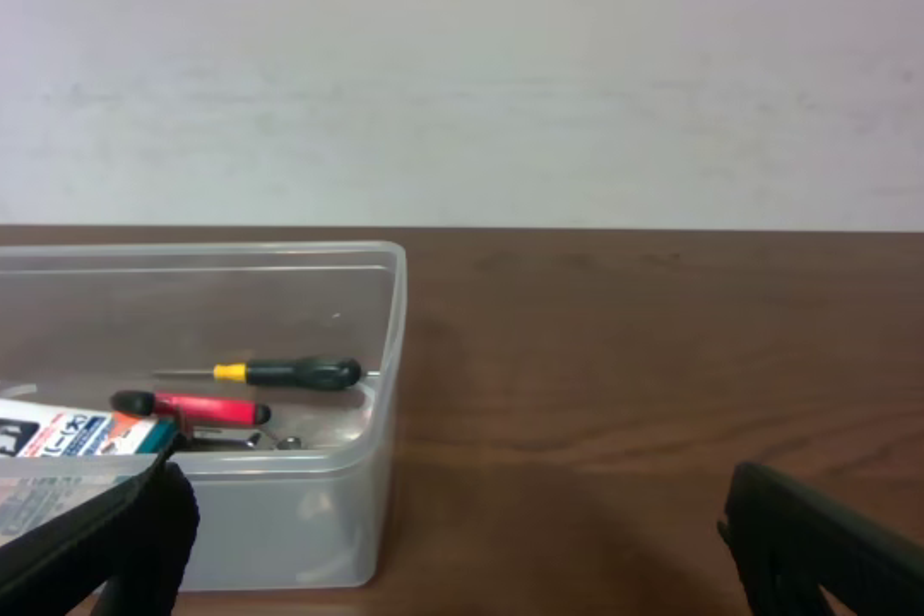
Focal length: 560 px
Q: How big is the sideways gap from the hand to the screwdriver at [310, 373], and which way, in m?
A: Left: 0.098 meters
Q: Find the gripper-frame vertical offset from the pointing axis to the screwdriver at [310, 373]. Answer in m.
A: Down: 0.124 meters
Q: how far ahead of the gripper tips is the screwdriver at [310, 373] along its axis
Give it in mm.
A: 245 millimeters
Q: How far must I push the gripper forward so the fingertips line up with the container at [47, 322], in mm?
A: 250 millimeters
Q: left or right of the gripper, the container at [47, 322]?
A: Left
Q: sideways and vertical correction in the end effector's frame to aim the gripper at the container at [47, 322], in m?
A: Left: 0.270 meters / down: 0.089 meters
